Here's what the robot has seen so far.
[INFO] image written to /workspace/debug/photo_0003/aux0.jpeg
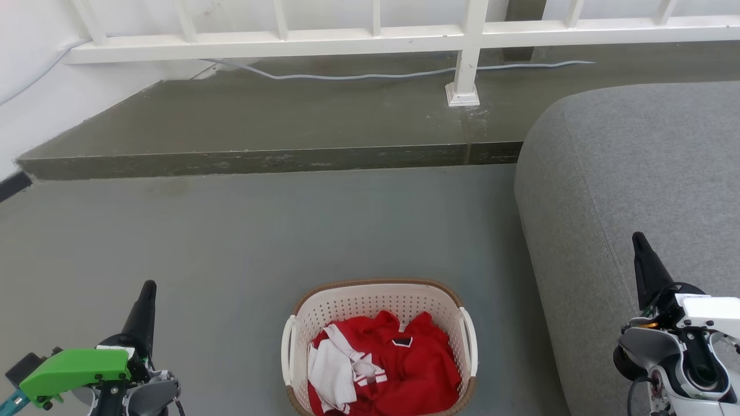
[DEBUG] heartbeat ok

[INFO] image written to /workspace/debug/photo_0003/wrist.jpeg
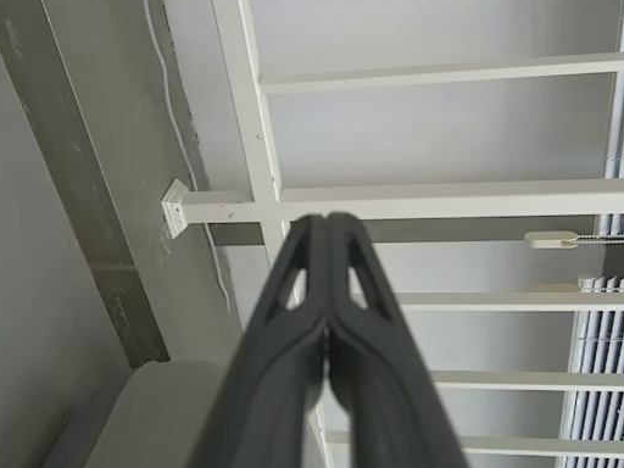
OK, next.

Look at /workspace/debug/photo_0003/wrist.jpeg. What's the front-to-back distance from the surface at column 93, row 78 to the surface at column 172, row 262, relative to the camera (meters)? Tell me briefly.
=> 0.220 m behind.
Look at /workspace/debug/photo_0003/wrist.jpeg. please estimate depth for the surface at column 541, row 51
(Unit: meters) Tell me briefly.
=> Approximately 0.943 m.
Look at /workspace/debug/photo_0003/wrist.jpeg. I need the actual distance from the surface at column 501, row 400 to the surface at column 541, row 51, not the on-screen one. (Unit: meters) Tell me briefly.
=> 0.705 m
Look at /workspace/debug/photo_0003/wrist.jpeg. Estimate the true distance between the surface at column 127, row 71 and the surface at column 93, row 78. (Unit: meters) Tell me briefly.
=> Approximately 0.086 m.
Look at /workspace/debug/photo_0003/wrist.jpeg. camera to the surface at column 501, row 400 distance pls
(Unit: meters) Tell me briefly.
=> That's 1.249 m.
